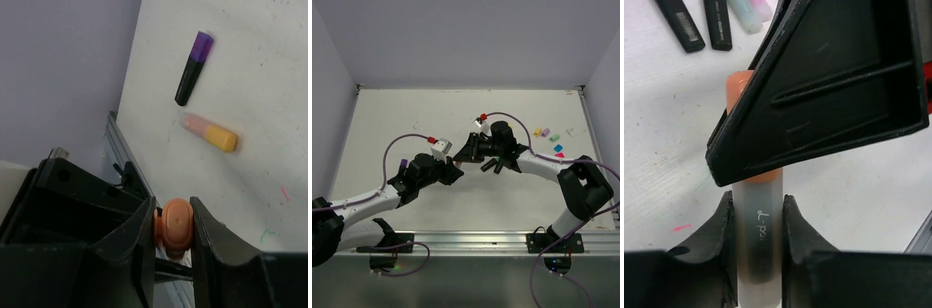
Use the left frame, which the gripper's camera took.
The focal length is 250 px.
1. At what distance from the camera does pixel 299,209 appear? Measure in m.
From where the picture was taken, pixel 299,209 is about 0.218 meters away.
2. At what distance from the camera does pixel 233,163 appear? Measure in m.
From where the picture was taken, pixel 233,163 is about 0.294 meters away.
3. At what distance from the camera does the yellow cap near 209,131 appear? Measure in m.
From where the picture was taken, the yellow cap near 209,131 is about 0.309 meters away.
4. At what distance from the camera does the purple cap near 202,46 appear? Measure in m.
From where the picture was taken, the purple cap near 202,46 is about 0.326 meters away.
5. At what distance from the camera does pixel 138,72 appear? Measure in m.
From where the picture was taken, pixel 138,72 is about 0.545 meters away.
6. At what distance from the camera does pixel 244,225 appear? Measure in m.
From where the picture was taken, pixel 244,225 is about 0.280 meters away.
